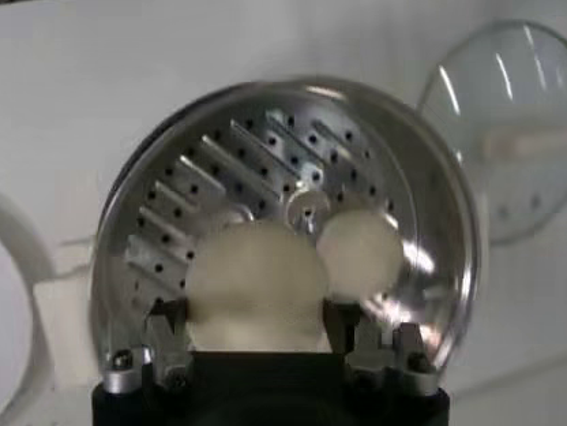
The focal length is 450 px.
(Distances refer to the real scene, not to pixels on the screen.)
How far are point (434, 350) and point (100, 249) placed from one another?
27.3cm

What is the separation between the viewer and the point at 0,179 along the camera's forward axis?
1.394 feet

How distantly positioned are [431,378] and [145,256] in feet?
0.82

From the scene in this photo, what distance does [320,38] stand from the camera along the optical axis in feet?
1.69

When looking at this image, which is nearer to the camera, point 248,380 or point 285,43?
point 248,380

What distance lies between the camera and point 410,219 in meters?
0.41

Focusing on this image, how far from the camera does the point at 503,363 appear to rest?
0.71 m

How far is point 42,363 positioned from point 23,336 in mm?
56

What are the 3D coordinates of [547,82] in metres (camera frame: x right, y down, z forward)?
(0.346, -0.173, 0.626)

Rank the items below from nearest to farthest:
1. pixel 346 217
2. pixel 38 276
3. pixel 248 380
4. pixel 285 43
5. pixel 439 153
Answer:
pixel 248 380, pixel 439 153, pixel 346 217, pixel 38 276, pixel 285 43

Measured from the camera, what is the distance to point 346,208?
1.305 feet

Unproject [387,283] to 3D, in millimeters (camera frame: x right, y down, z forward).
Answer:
(87, 60, 394)

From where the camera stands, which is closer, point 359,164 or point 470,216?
point 470,216

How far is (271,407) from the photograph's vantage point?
0.446ft

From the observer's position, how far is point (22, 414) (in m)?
0.48

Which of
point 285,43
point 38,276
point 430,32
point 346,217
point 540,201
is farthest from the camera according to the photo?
point 540,201

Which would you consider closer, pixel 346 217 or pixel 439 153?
pixel 439 153

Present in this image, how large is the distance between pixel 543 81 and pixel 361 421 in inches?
24.71

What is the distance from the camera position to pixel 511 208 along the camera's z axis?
64.5 centimetres

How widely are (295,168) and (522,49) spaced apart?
16.27 inches

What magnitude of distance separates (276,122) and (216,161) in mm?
59

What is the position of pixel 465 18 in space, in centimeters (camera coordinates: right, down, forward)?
(22.2, -24.0, 57.0)

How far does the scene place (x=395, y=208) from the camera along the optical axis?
411mm
